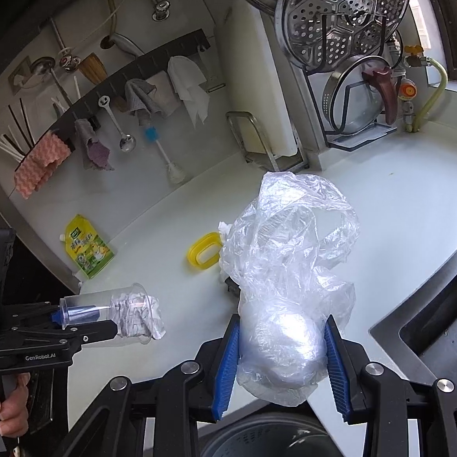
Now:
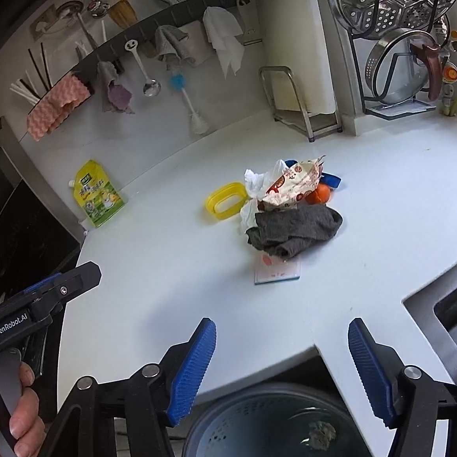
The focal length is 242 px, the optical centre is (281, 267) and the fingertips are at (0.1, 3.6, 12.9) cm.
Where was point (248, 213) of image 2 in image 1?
[226, 262]
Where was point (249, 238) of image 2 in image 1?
[228, 286]
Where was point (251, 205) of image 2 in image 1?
[228, 254]
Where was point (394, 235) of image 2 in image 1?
[363, 266]
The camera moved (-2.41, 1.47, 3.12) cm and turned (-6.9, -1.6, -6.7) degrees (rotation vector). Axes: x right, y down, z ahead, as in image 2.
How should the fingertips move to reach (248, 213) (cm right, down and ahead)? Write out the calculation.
In image 1: (226, 262)
Lens distortion: small
Without the rotation = (226, 262) rotated by (6.9, 1.6, 6.7) degrees = (235, 227)
Disparity in y = 227 − 213 = 14 px
Pixels from centre = 227 − 267 = -40 px
Depth = (focal length × move down − pixels from centre × move ahead) ÷ disparity = (242 × 1.47 − (-40) × 3.12) ÷ 14 = (355.74 − (-124.8)) ÷ 14 = 480.54 ÷ 14 = 34.3 cm
Right of the camera ≈ -4.9 cm
Down from the camera ≈ -7.8 cm
From the fingertips = (right, down, depth) − fingertips = (-4.9, -7.8, 34.3) − (0.1, 3.6, 12.9) = (-5.0, -11.4, 21.4) cm
If I closed now, would that point be between the fingertips? no
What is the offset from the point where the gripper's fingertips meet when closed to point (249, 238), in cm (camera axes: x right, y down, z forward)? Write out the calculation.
In image 1: (228, 286)
Lens distortion: small
Without the rotation = (228, 286) rotated by (6.9, 1.6, 6.7) degrees = (235, 251)
Disparity in x = 235 − 249 = -14 px
Pixels from centre = 235 − 281 = -46 px
Depth = (focal length × move right − pixels from centre × move ahead) ÷ disparity = (242 × (-2.41) − (-46) × 3.12) ÷ (-14) = (-583.22 − (-143.52)) ÷ (-14) = -439.7 ÷ (-14) = 31.4 cm
Right of the camera ≈ -4.3 cm
Down from the camera ≈ -3.8 cm
From the fingertips = (right, down, depth) − fingertips = (-4.3, -3.8, 31.4) − (0.1, 3.6, 12.9) = (-4.4, -7.4, 18.5) cm
If I closed now, would that point be between the fingertips? no
